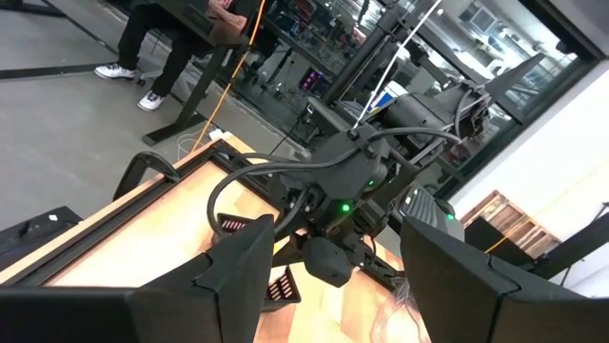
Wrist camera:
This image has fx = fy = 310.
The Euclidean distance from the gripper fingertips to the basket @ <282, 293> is 36.7 centimeters.
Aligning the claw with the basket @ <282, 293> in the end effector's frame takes 4.7 centimeters to the left and 25.6 centimeters down.
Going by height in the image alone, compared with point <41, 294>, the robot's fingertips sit higher.
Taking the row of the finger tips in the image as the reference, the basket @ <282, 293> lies below it.
